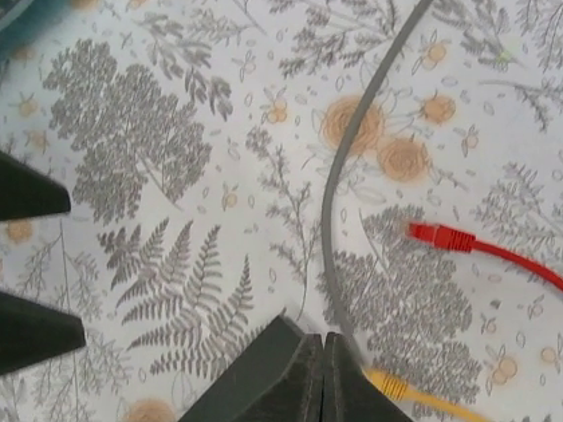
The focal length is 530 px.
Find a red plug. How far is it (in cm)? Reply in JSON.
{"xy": [444, 237], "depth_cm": 31.4}
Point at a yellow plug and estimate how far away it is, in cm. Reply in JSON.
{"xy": [397, 386], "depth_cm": 31.0}
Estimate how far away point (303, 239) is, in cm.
33.8
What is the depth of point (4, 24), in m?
0.37
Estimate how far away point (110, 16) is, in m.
0.39
